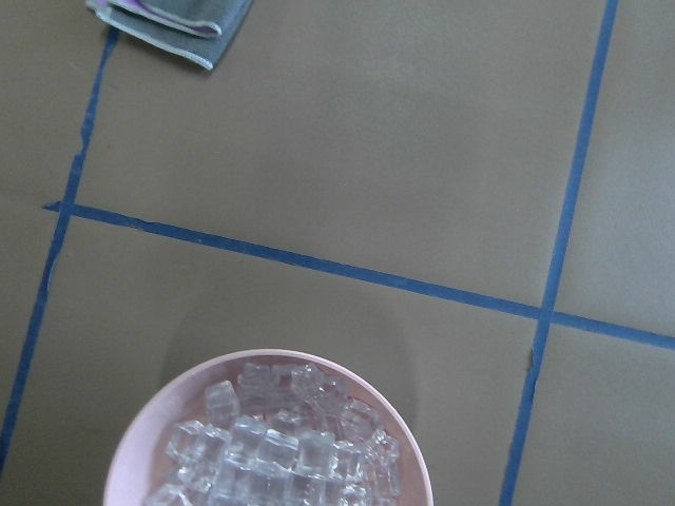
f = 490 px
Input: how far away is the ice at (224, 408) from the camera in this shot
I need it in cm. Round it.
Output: 35
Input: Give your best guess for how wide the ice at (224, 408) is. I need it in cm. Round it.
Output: 2
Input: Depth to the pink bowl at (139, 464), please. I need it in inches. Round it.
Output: 13
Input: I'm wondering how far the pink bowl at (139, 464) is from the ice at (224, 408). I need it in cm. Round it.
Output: 6
